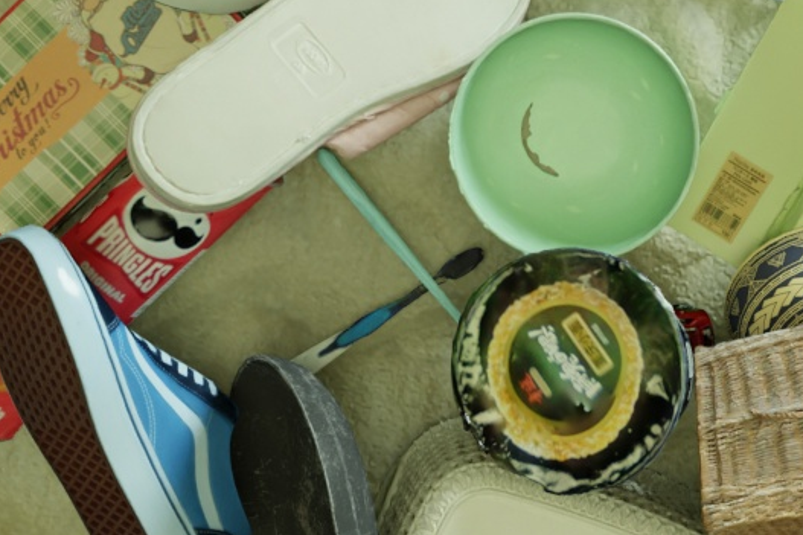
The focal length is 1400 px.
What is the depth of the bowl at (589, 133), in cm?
86.6
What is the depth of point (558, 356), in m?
0.773
